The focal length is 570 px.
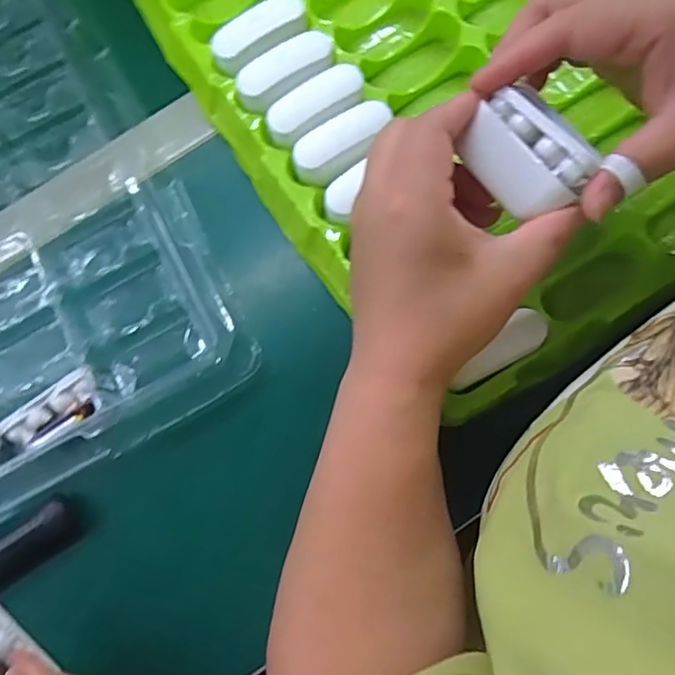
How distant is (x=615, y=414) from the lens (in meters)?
0.241

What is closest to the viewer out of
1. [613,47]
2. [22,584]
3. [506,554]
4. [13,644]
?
[506,554]

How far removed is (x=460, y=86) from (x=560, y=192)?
0.155 metres

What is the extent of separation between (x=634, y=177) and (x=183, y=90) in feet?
0.972

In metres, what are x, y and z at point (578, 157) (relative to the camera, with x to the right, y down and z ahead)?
(0.109, -0.082, 0.256)

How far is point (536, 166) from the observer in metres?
0.263

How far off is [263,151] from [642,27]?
212mm

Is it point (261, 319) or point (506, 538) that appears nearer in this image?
point (506, 538)

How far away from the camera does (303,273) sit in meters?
0.364

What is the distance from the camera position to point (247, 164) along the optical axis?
373 mm

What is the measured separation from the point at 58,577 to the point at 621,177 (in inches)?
14.81

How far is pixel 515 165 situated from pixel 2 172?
33.4 cm

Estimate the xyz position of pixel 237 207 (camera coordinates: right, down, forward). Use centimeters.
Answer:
(-6.7, -8.7, 37.8)

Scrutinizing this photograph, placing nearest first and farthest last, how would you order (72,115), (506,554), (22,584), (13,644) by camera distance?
(506,554), (13,644), (22,584), (72,115)

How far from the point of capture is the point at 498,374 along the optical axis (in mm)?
316

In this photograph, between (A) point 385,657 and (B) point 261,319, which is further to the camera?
(B) point 261,319

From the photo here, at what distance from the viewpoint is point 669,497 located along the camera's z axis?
0.202 m

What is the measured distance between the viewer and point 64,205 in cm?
37.7

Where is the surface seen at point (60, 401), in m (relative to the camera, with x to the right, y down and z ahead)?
(-0.166, 0.038, 0.339)

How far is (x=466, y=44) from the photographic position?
362 millimetres

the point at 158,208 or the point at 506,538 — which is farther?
the point at 158,208

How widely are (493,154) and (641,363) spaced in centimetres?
11.8

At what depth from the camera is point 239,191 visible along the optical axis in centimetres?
38.2
